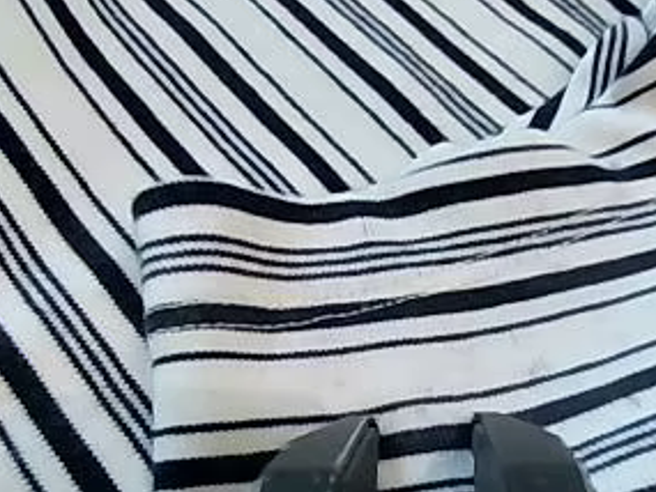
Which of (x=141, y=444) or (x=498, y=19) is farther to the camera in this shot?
(x=498, y=19)

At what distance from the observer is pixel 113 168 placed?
0.141 m

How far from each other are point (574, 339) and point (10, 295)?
3.62 inches

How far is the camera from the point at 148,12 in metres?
0.169

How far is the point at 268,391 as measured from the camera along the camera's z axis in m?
0.105

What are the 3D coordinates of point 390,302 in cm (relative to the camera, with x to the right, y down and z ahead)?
(1.0, 0.9, 11.2)

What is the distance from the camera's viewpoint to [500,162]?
0.125m

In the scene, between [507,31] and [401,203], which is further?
[507,31]

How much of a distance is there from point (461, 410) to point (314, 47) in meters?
0.091

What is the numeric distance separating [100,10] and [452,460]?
0.125 meters

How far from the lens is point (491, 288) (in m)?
0.113

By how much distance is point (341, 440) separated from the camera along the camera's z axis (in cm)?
8.4

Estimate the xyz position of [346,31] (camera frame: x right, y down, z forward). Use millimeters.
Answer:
(5, -45, 163)

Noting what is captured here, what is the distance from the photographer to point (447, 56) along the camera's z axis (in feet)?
0.513

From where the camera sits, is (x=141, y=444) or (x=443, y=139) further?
(x=443, y=139)

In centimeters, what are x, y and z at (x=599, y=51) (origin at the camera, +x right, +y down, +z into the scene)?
(5.5, -3.9, 14.5)

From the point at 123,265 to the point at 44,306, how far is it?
0.014m

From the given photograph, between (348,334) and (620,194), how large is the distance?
5.3 centimetres

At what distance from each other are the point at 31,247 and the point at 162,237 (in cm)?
2.7

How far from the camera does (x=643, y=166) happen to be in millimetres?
122

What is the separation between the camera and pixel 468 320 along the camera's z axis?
0.362ft
